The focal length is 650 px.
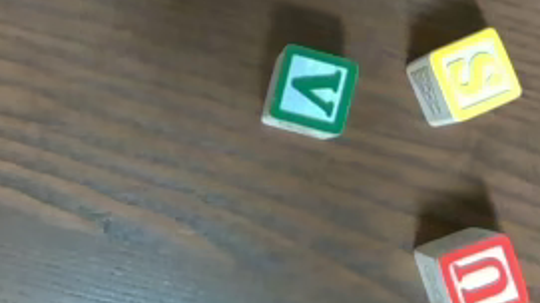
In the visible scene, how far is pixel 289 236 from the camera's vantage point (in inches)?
11.31

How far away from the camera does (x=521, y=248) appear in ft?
0.98

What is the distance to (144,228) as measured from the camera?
0.920ft

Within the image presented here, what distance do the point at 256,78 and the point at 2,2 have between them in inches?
4.61

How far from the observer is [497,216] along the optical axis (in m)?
0.30

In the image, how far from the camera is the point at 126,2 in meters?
0.28

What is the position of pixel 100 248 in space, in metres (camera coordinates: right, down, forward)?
(-0.075, 0.042, 0.278)

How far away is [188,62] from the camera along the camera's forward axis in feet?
0.94

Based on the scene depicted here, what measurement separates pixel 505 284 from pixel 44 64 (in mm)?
213

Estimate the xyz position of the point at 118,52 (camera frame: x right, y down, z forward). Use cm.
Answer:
(-6.8, -4.4, 28.2)

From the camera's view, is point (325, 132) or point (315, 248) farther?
point (315, 248)

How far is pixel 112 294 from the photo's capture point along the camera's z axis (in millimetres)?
278

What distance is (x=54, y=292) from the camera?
275mm

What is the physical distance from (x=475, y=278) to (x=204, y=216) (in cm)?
11.4

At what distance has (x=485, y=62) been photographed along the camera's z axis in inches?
10.56

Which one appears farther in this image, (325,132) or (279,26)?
(279,26)

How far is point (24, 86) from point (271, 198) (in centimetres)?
12.0

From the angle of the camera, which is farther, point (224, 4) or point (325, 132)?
point (224, 4)

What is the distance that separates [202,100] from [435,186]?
110 millimetres

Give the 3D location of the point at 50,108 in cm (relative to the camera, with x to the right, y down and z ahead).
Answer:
(-9.7, -1.9, 27.8)
